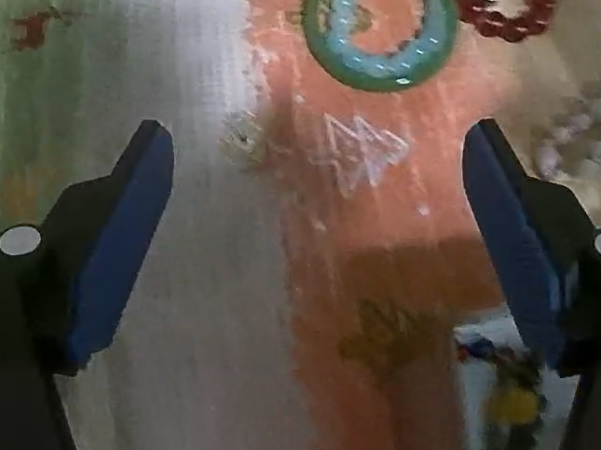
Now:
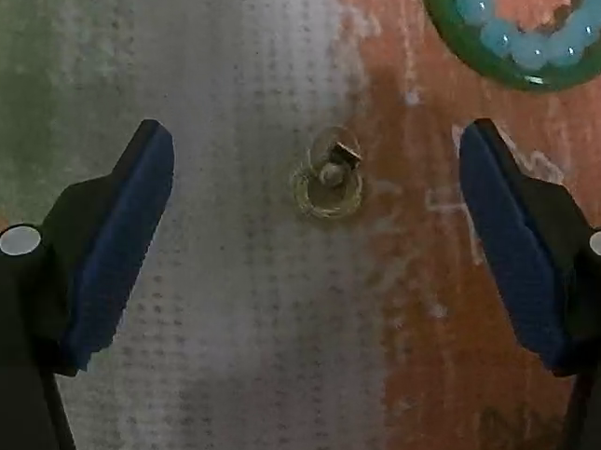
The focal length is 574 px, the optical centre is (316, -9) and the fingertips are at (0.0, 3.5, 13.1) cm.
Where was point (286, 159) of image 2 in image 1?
[217, 132]
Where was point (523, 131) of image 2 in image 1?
[374, 118]
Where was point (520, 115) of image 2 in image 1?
[372, 107]
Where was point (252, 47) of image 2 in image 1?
[198, 71]
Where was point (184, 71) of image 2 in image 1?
[158, 85]
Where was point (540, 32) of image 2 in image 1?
[386, 56]
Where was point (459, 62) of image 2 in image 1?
[329, 76]
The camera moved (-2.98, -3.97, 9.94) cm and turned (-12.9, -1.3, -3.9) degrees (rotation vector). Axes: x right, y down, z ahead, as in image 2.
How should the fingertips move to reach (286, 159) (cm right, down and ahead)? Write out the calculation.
Match in image 1: (217, 132)
Lens distortion: small
With the camera's turn undone = (217, 132) rotated by (12.9, 1.3, 3.9) degrees = (228, -6)
Shift in y = -6 - 159 = -165 px
Pixels from centre = -6 - (-9) = 3 px
Depth = (focal length * move down - pixels from centre * move ahead) / shift = (574 * (-3.97) - 3 * 9.94) / (-165) = (-2278.78 - 29.82) / (-165) = -2308.6 / (-165) = 14.0 cm
Right of the camera ~ -0.7 cm
Down from the camera ~ 4.3 cm
From the fingertips = (right, down, depth) - fingertips = (-0.7, 4.3, 14.0) - (0.0, 3.5, 13.1) = (-0.7, 0.8, 0.9) cm
Would the fingertips close on that exact spot? maybe
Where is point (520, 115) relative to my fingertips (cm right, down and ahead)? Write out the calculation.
Match in image 1: (372, 107)
Lens distortion: too large to triangulate
Estimated depth ~ 15.5 cm
Right of the camera ~ 5.9 cm
Down from the camera ~ 3.6 cm
From the fingertips = (right, down, depth) - fingertips = (5.9, 3.6, 15.5) - (0.0, 3.5, 13.1) = (5.9, 0.1, 2.4) cm
Would the fingertips close on that exact spot? no
